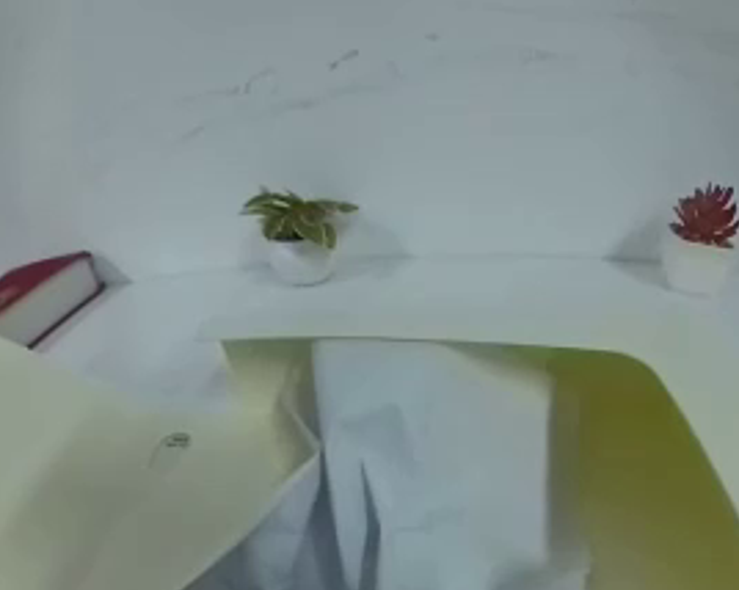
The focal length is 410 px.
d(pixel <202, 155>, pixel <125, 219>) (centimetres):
12
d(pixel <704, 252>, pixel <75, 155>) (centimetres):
58
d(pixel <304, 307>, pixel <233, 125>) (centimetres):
18
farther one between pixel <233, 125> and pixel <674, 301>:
pixel <233, 125>
